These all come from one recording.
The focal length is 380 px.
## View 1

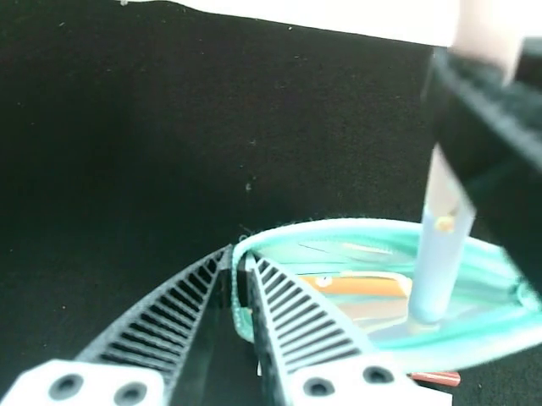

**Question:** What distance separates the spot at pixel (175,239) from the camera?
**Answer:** 27.3 centimeters

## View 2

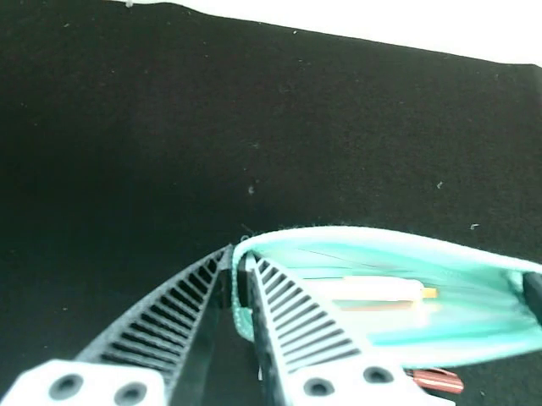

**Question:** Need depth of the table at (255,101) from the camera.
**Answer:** 29.6 centimeters

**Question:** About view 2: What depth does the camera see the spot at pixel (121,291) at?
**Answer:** 26.6 centimeters

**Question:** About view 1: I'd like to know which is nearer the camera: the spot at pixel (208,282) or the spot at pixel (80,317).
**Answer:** the spot at pixel (208,282)

